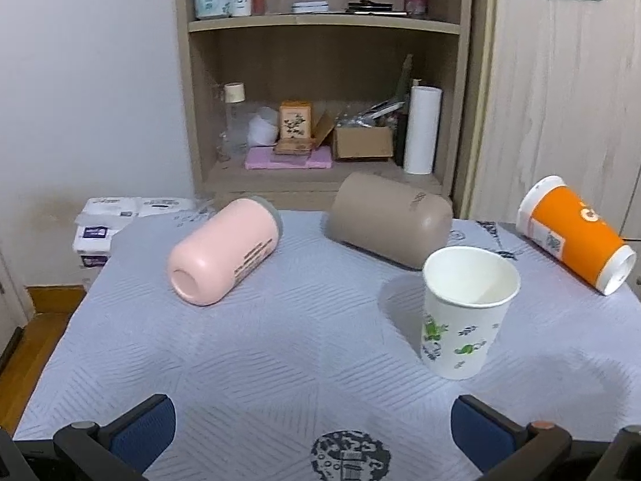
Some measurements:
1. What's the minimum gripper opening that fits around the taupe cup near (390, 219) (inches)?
3.1 inches.
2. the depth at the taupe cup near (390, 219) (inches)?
15.2 inches.
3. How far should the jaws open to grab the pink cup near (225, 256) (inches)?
2.3 inches.
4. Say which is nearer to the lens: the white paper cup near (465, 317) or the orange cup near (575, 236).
The white paper cup.
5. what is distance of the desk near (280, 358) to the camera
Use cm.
32.5 centimetres.
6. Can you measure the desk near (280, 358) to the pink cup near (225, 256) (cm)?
9.7 centimetres.
